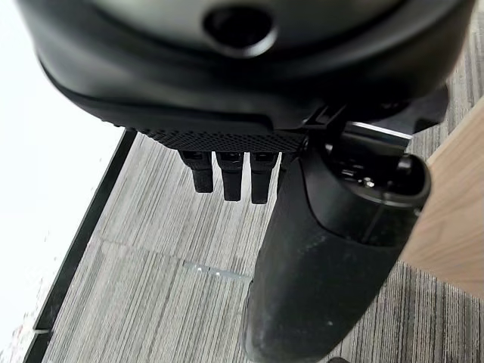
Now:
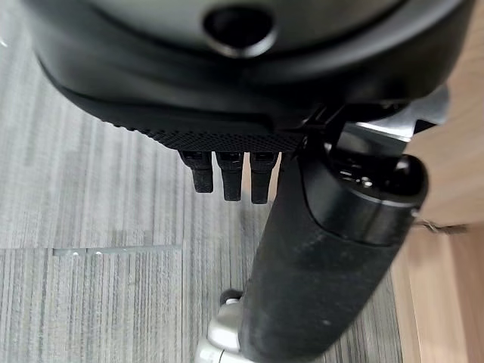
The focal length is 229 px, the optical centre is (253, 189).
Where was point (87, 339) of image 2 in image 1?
[190, 354]
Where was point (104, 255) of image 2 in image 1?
[222, 277]
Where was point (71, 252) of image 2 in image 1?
[197, 267]
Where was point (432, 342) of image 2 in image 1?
out of view
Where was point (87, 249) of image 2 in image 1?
[209, 268]
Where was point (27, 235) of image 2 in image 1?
[168, 243]
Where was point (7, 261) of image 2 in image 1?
[148, 261]
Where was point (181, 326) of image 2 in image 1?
out of view
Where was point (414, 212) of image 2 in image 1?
on the gripper
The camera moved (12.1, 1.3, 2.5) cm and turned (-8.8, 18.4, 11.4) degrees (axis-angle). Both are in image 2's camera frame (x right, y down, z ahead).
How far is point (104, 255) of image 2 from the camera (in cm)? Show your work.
Match in image 1: (222, 277)
Lens distortion: small
Without the rotation = (222, 277) rotated by (8.8, -18.4, -11.4) degrees = (161, 256)
Parallax in x = 161 - 104 = 57 px
Pixels from centre = 161 - 253 = -92 px
Depth = (focal length × move right - pixels from centre × move ahead) / parallax = (229 × 12.1 - (-92) × 2.5) / 57 = (2770.9 - (-230)) / 57 = 3000.9 / 57 = 52.6 cm
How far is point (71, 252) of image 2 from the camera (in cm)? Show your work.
Match in image 1: (197, 267)
Lens distortion: small
Without the rotation = (197, 267) rotated by (8.8, -18.4, -11.4) degrees = (130, 255)
Parallax in x = 130 - 71 = 59 px
Pixels from centre = 130 - 253 = -123 px
Depth = (focal length × move right - pixels from centre × move ahead) / parallax = (229 × 12.1 - (-123) × 2.5) / 59 = (2770.9 - (-307.5)) / 59 = 3078.4 / 59 = 52.2 cm
